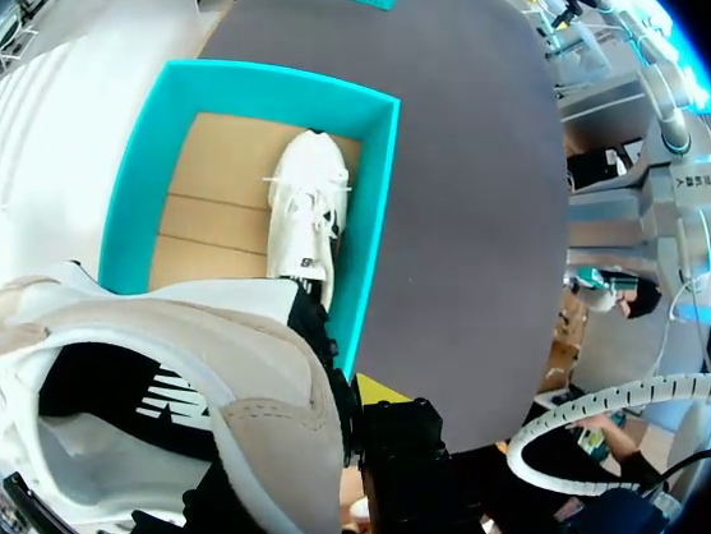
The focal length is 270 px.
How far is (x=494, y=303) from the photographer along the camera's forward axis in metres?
0.512

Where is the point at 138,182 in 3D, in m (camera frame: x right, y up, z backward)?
(-0.257, 0.105, -0.234)

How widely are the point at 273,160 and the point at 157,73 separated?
0.320 m

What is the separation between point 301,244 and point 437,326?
0.305 meters

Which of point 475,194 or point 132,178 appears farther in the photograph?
point 475,194

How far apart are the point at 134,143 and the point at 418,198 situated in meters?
0.428

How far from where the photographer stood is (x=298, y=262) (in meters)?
0.283

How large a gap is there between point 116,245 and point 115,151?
0.777 feet

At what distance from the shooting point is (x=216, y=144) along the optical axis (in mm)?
342

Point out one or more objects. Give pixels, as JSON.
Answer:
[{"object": "white ribbed hose", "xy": [603, 403]}]

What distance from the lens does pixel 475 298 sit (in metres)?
0.494

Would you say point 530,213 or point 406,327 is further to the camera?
point 530,213

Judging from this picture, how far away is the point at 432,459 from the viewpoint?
5.9cm

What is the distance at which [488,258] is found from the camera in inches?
19.69

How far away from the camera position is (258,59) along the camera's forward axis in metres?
0.355

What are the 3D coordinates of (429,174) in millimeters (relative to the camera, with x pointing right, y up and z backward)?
(135, 166, -454)

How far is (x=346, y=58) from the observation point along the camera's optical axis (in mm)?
401

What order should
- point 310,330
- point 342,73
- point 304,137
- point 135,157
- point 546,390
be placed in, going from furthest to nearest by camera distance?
point 546,390
point 342,73
point 304,137
point 135,157
point 310,330
